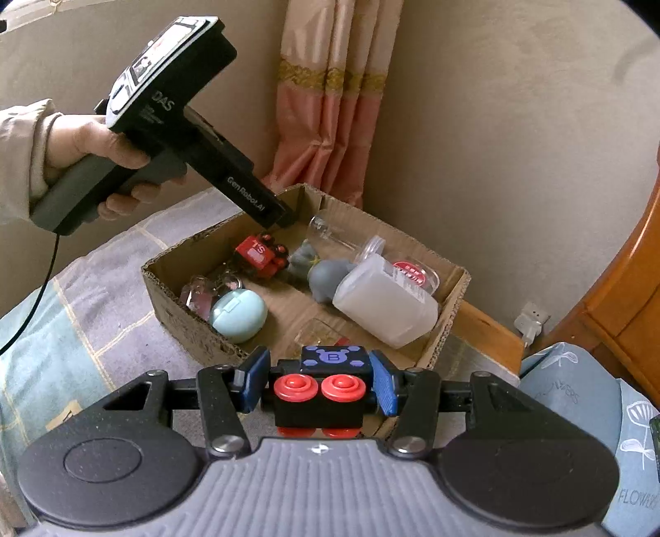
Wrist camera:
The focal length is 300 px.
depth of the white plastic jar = 271 mm
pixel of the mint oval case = (238,316)
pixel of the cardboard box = (173,305)
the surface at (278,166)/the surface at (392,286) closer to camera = the surface at (392,286)
